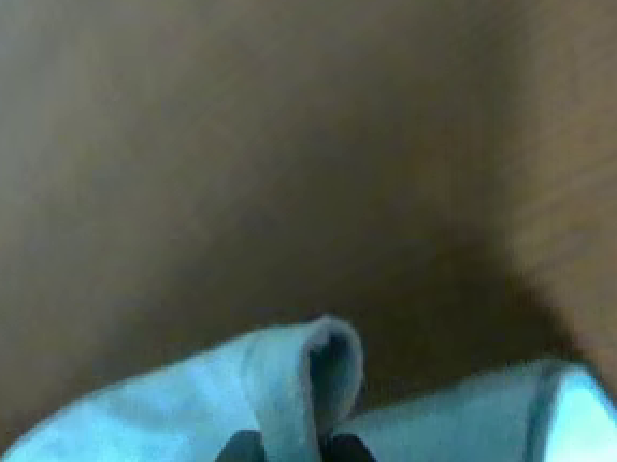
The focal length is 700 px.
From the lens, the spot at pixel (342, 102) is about 17.1 centimeters away.
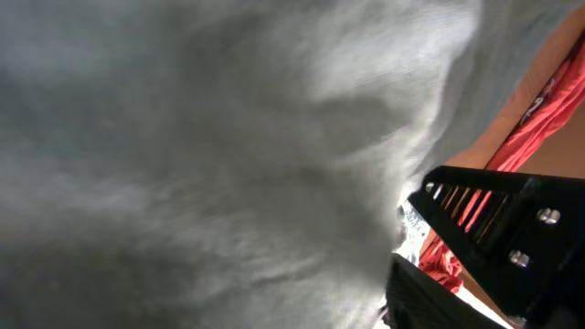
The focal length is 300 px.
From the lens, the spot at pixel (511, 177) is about 13.3 centimeters away.
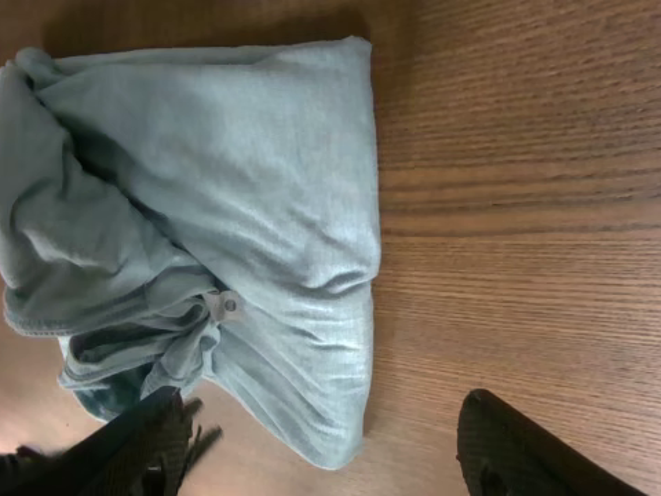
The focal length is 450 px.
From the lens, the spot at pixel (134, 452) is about 7.0 centimeters away.
